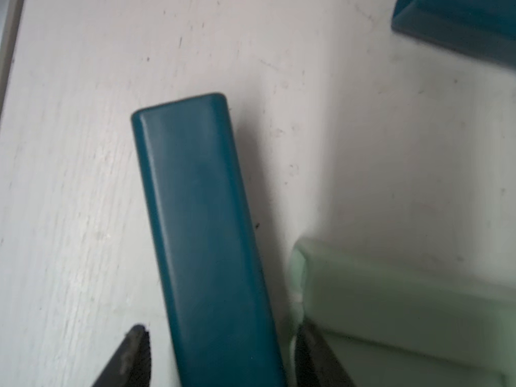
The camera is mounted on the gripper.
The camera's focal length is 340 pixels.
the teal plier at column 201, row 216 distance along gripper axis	0.3 in
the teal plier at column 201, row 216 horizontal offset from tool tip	0.2 in to the left
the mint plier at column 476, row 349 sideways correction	2.6 in to the right
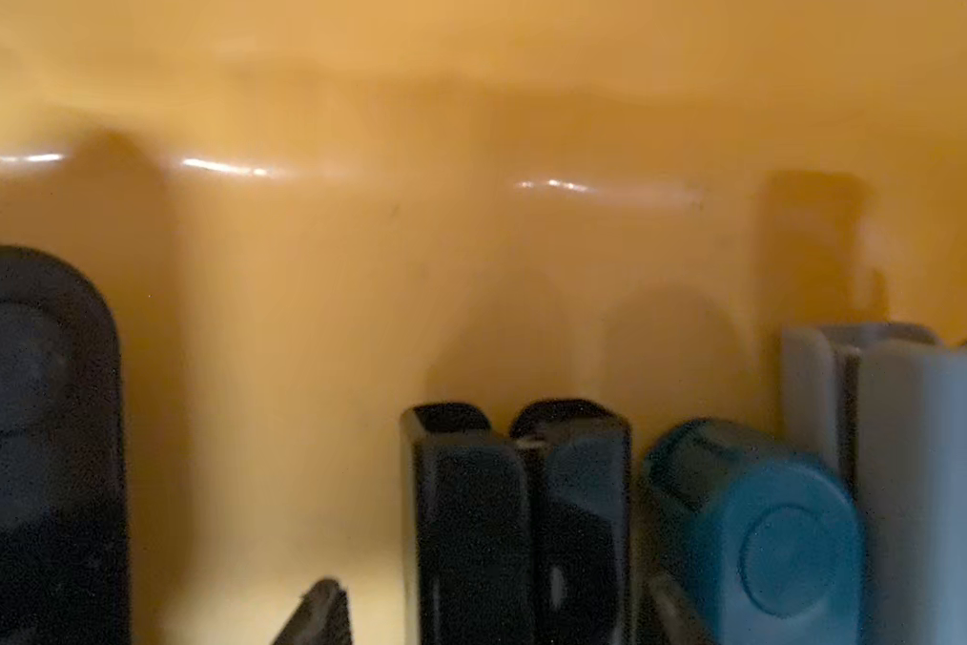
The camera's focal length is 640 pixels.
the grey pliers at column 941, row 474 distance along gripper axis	0.5 in
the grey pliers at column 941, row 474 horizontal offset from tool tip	2.7 in to the right
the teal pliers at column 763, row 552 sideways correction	1.7 in to the right
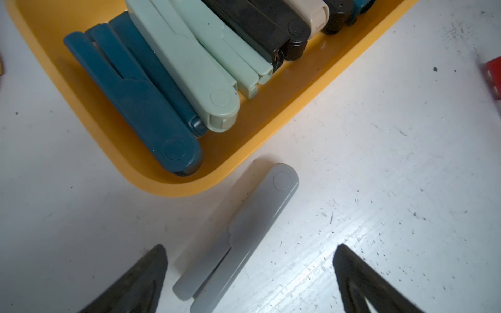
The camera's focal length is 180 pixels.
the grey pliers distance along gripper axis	1.7 in
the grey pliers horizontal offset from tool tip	0.2 in to the left
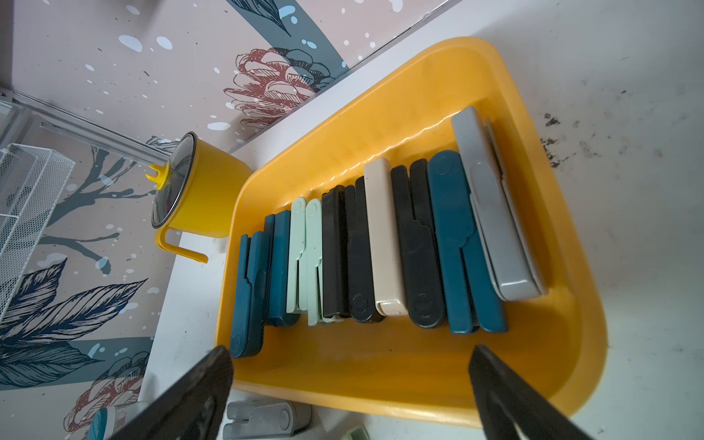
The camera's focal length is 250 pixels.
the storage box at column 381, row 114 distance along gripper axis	8.3 in
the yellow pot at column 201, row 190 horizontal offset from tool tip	9.8 in to the left
